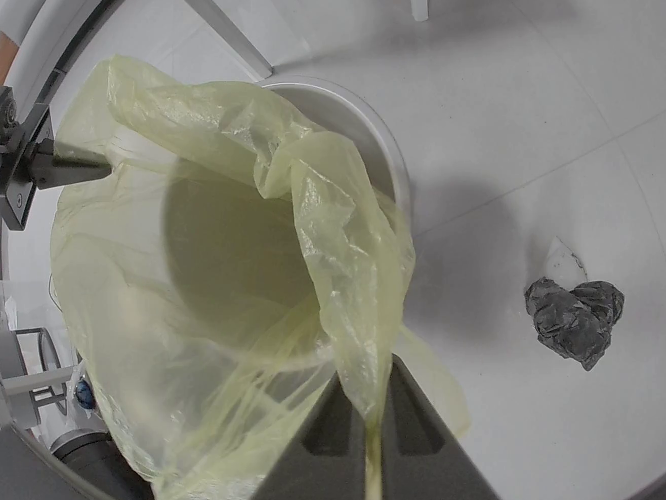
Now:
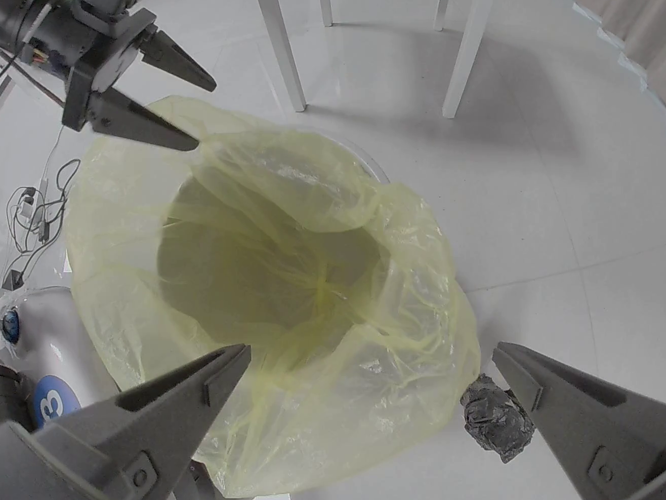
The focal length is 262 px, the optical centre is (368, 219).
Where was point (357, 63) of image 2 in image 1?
[307, 5]
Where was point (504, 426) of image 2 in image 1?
[579, 330]
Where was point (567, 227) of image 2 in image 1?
[589, 97]
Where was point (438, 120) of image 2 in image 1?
[413, 27]
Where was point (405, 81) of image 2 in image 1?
[364, 2]
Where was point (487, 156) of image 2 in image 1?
[478, 46]
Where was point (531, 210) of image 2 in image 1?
[545, 89]
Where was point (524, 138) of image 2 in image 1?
[512, 14]
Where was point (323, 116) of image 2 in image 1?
[293, 71]
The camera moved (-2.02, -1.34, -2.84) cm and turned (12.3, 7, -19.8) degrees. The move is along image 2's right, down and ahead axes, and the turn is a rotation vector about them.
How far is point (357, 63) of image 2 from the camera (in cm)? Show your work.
Same point in image 1: (307, 5)
Lens distortion: too large to triangulate
Depth ≈ 61.8 cm
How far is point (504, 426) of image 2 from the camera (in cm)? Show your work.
Same point in image 1: (579, 330)
Lens distortion: too large to triangulate
Depth ≈ 21.7 cm
